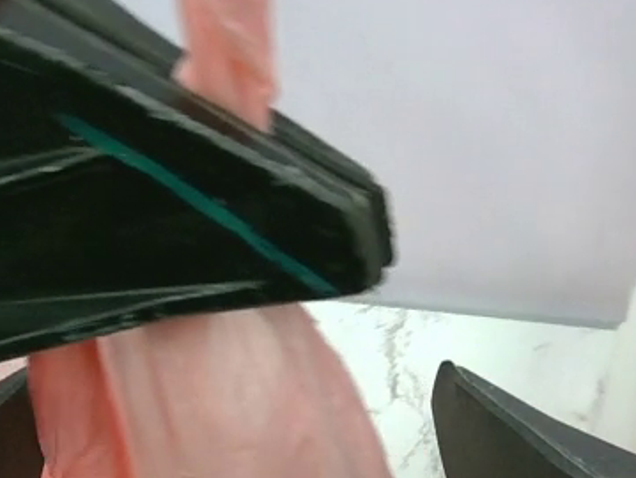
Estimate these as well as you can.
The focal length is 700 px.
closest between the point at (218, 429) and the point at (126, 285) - The point at (126, 285)
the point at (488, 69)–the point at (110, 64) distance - 0.419 metres
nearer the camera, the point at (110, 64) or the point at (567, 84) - The point at (110, 64)
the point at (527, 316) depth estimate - 0.558 metres
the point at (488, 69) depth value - 0.472 metres
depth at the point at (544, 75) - 0.459 metres
